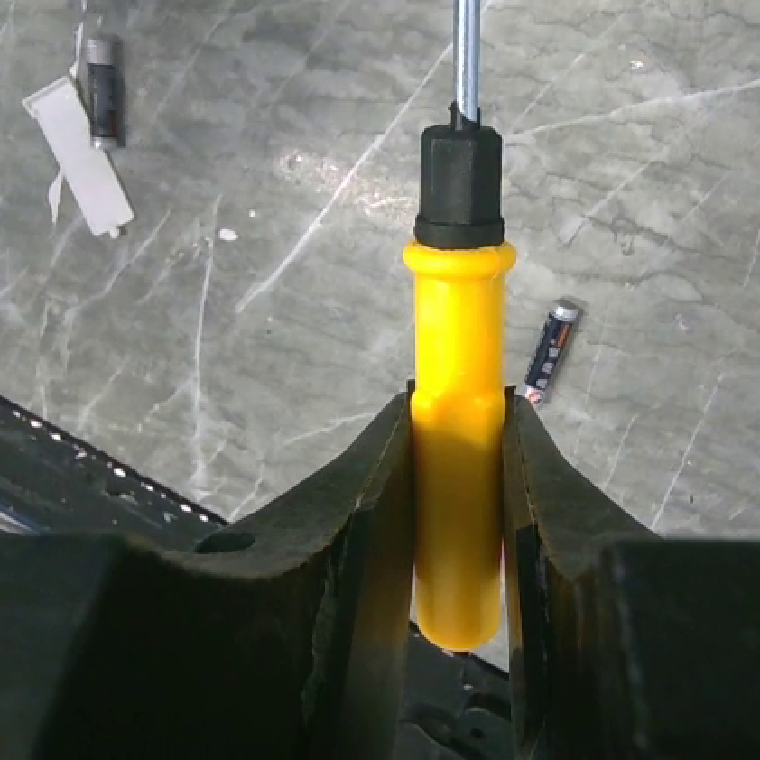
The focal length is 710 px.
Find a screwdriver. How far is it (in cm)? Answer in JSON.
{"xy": [459, 259], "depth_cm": 11.3}
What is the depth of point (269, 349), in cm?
30.0
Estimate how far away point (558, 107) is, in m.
0.240
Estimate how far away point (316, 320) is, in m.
0.289
